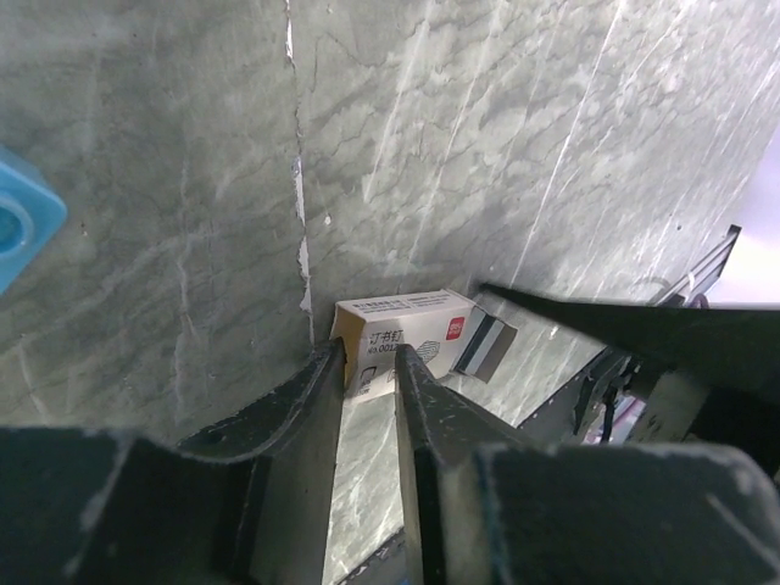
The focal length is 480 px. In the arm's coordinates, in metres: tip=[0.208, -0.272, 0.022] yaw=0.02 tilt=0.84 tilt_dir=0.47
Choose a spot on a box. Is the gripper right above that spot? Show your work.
Box: at (434, 322)
Spot straight below the gripper: (369, 352)
Gap right in the image ≈ 0.025 m
Gap up in the image ≈ 0.001 m
Image right, in the arm's axes = (cos(yaw), sin(yaw)) = (cos(0.02), sin(0.02)) = (1.000, 0.020)
Image up, in the arm's axes = (-sin(yaw), cos(yaw)) = (-0.020, 1.000)
Move = gap right · image right + gap up · image up = 0.025 · (1.000, 0.020) + 0.001 · (-0.020, 1.000) = (0.025, 0.002) m
New position = tip + move = (0.208, -0.272) + (0.025, 0.002) = (0.233, -0.270) m
Length of the move = √(0.025² + 0.002²) = 0.025 m
Lined up (within 0.02 m)? 0.025 ≥ 0.02, so no
